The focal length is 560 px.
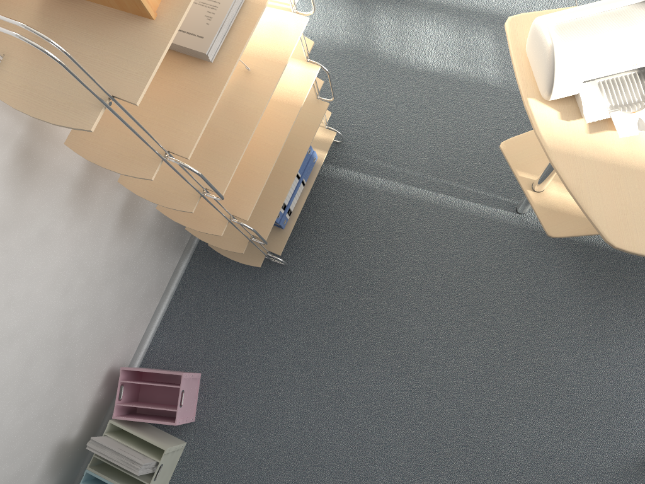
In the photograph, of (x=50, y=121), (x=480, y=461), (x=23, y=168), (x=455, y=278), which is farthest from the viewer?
(x=455, y=278)

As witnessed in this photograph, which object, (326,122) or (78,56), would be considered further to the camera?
(326,122)

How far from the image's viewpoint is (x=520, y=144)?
6.54 ft

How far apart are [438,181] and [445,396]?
852 millimetres

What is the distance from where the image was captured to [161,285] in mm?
2252

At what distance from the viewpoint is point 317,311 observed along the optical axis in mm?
2227

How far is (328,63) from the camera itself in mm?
2478

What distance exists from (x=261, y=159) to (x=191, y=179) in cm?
32

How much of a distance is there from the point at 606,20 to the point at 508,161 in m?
0.64

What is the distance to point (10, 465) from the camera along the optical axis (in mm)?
1734

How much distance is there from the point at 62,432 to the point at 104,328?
0.39 m

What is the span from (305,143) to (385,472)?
1235mm

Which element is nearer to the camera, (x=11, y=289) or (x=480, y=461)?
(x=11, y=289)

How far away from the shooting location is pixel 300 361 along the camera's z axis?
2.19 metres

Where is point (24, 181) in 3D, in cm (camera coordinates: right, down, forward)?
(-72, -15, 136)

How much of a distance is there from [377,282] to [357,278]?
82 mm

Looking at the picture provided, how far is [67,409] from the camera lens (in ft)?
6.33

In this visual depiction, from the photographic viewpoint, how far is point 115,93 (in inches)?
38.3

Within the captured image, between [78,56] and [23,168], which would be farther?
[23,168]

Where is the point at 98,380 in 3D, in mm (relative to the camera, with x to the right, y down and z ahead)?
(-825, 512, 2058)

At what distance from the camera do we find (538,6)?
7.92 ft

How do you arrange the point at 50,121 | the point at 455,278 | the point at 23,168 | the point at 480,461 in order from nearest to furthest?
1. the point at 50,121
2. the point at 23,168
3. the point at 480,461
4. the point at 455,278

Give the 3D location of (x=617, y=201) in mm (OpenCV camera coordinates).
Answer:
(770, -106, 1457)
